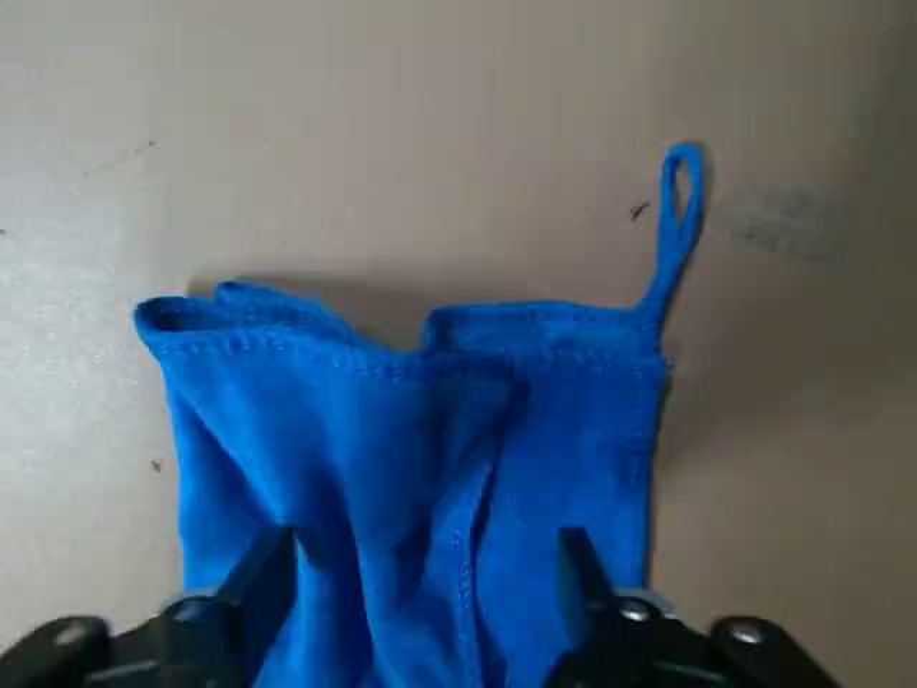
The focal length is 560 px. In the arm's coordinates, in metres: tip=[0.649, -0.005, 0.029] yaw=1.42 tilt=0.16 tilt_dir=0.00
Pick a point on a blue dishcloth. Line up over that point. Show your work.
Blue dishcloth: at (416, 472)
Spot straight below the gripper: (430, 528)
Offset right in the picture ~ -0.002 m
Offset up in the picture ~ 0.023 m
Picture right, in the arm's axes = (cos(yaw), sin(yaw)) = (cos(1.42), sin(1.42)) = (0.150, 0.989)
Picture up, in the arm's axes = (-sin(yaw), cos(yaw)) = (-0.989, 0.150)
Move = offset right * picture right + offset up * picture up = -0.002 * (0.150, 0.989) + 0.023 * (-0.989, 0.150) = (-0.023, 0.001) m
Target = tip + move = (0.649, -0.005) + (-0.023, 0.001) = (0.626, -0.004) m
Distance to move = sqrt((-0.023)**2 + 0.001**2) = 0.023 m
Lined up already (within 0.02 m)? 0.023 >= 0.02, so no
